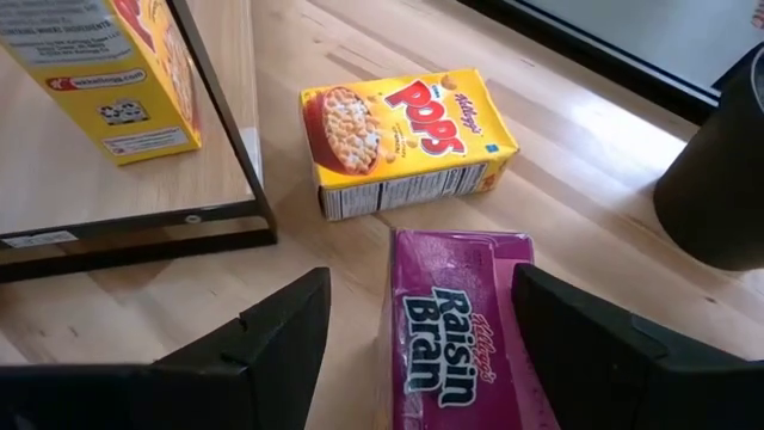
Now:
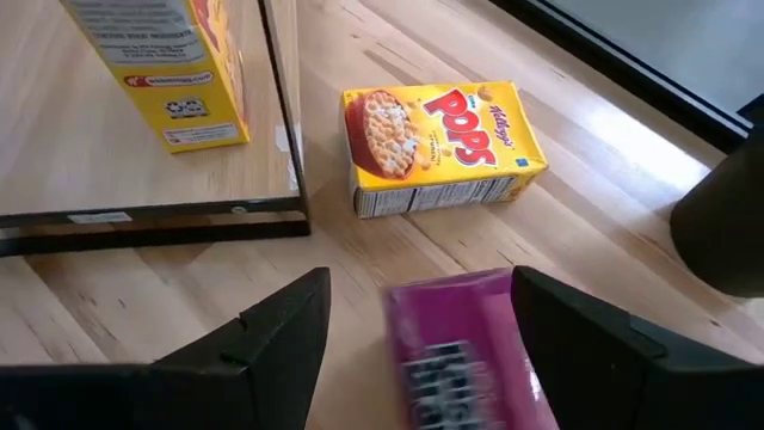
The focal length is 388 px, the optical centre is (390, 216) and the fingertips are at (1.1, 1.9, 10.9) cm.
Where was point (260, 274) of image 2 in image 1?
[226, 288]
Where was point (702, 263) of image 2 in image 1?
[693, 239]
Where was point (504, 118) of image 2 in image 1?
[470, 106]
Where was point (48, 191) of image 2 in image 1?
out of view
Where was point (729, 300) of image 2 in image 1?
[724, 275]
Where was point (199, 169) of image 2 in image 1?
[149, 180]
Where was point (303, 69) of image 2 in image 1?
[261, 75]
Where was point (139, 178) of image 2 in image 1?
[82, 195]
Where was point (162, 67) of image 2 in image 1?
[86, 66]
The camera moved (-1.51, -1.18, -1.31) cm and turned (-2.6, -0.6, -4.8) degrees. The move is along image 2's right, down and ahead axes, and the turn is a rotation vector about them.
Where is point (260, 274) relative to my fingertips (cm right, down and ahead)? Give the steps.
Match in image 1: (226, 288)
Lens distortion: small
With the camera's turn undone = (226, 288) rotated by (2.6, 0.6, 4.8) degrees = (227, 256)
Disparity in x = 227 − 260 = -33 px
Pixels from centre = 227 − 390 = -163 px
Depth = (focal length × move right − pixels from centre × move ahead) / disparity = (388 × (-1.51) − (-163) × (-1.31)) / (-33) = (-585.88 − 213.53) / (-33) = -799.41 / (-33) = 24.2 cm
Right of the camera = (x − centre x) × depth / focal length = (260 − 390) × 24.2 / 388 = -8.1 cm
Down from the camera = (y − centre y) × depth / focal length = (274 − 216) × 24.2 / 388 = 3.6 cm
From the fingertips = (right, down, depth) − fingertips = (-8.1, 3.6, 24.2) − (1.1, 1.9, 10.9) = (-9.2, 1.7, 13.3) cm
Between the fingers? no
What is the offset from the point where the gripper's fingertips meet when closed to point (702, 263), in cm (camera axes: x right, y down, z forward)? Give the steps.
Match in image 1: (693, 239)
Lens distortion: small
With the camera's turn undone = (693, 239) rotated by (2.6, 0.6, 4.8) degrees = (696, 247)
Disparity in y = 247 − 263 = -16 px
Pixels from centre = 247 − 216 = 31 px
Depth = (focal length × move down − pixels from centre × move ahead) / disparity = (388 × (-1.18) − 31 × (-1.31)) / (-16) = (-457.84 − (-40.61)) / (-16) = -417.23 / (-16) = 26.1 cm
Right of the camera ≈ 21.2 cm
Down from the camera ≈ 3.2 cm
From the fingertips = (right, down, depth) − fingertips = (21.2, 3.2, 26.1) − (1.1, 1.9, 10.9) = (20.1, 1.3, 15.2) cm
Between the fingers? no
